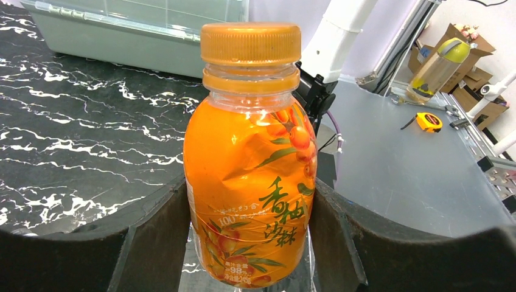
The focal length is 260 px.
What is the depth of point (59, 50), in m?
0.551
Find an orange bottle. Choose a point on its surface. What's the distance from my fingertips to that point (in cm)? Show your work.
Where the fingertips would meet: pixel (248, 179), depth ≈ 14.9 cm
Orange bottle: pixel (251, 147), depth ≈ 9.8 cm
Ahead = object depth − fingertip depth = 9.8 − 14.9 = -5.1 cm
Right of the fingertips ≈ 0.2 cm
Down from the fingertips ≈ -1.8 cm
Straight-line distance = √(ahead² + right² + down²) = √((-5.1)² + 0.2² + (-1.8)²) = 5.4 cm
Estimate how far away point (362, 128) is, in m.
0.622
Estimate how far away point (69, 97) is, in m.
0.488
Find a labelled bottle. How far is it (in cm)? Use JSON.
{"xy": [434, 74], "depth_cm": 69.7}
